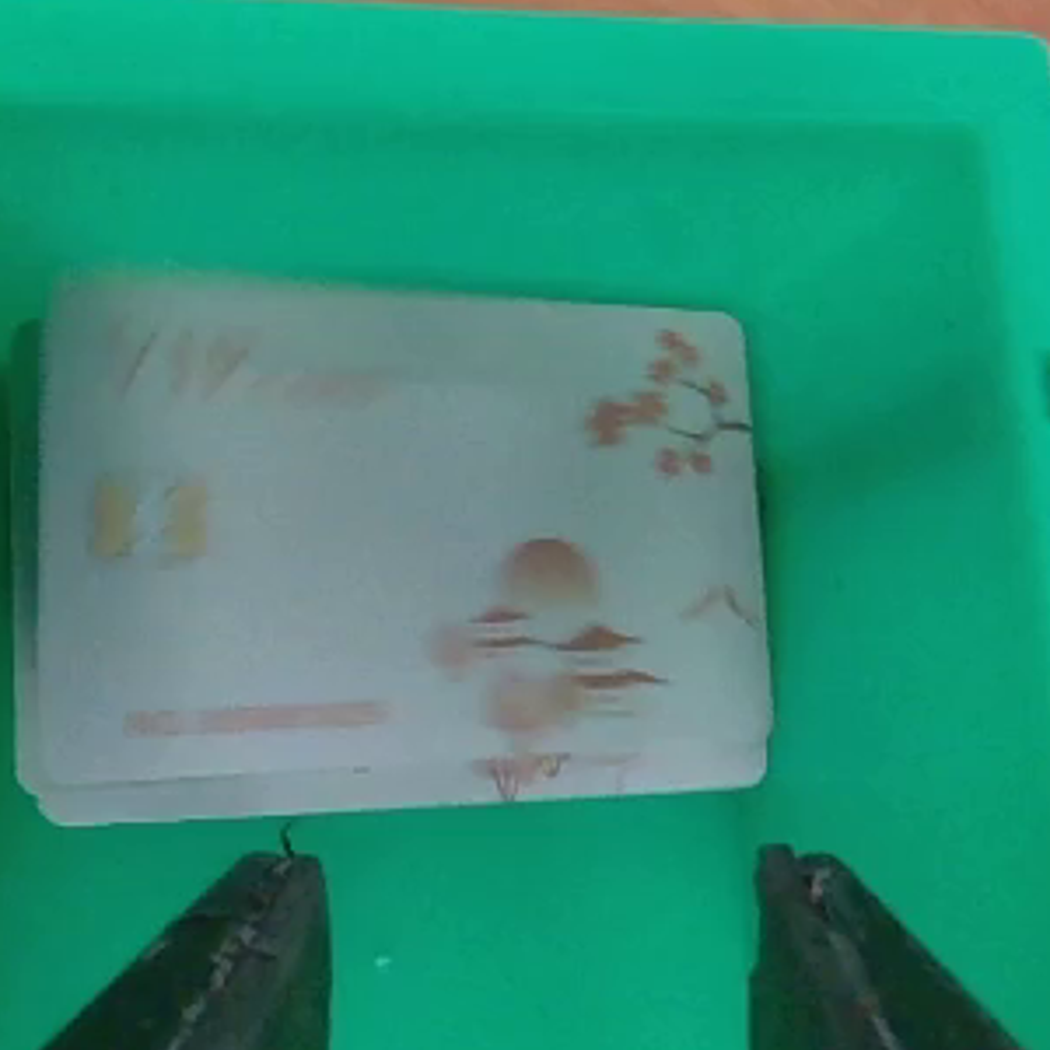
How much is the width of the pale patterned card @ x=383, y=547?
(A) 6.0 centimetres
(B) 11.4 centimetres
A
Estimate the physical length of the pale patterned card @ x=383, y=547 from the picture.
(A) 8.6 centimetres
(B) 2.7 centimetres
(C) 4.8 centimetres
A
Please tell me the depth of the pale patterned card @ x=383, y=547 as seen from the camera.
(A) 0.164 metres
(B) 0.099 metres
A
